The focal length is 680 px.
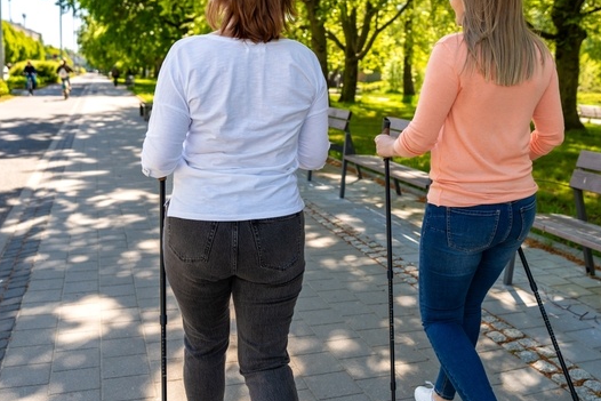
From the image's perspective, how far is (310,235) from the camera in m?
7.21

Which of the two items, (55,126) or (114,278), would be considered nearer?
(114,278)

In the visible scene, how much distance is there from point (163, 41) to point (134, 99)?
18.6 feet

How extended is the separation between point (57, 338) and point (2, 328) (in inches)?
20.3

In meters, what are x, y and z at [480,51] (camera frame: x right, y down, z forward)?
(0.69, -0.57, 2.60)

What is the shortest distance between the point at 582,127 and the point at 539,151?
1773 cm

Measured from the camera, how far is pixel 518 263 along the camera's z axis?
6.30 meters

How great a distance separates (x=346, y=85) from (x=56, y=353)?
904 inches

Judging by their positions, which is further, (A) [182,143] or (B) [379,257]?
(B) [379,257]

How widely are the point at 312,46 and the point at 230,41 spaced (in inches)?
630

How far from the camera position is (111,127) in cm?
1844

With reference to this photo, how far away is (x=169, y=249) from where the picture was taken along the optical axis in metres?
2.48

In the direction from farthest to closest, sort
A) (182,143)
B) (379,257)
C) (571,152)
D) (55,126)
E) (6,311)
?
(55,126) → (571,152) → (379,257) → (6,311) → (182,143)

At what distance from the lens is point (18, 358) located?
4.22 m

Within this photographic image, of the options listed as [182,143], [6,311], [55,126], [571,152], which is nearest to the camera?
[182,143]

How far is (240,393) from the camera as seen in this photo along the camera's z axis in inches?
149

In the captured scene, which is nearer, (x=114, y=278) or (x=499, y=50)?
(x=499, y=50)

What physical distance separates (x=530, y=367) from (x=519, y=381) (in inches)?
8.6

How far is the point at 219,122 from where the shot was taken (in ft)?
7.55

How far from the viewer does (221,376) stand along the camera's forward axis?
2765mm

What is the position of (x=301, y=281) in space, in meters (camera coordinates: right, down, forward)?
(0.00, 0.30, 2.51)

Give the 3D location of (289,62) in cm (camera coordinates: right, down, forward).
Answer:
(-4, -48, 235)

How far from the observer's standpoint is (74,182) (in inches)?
406
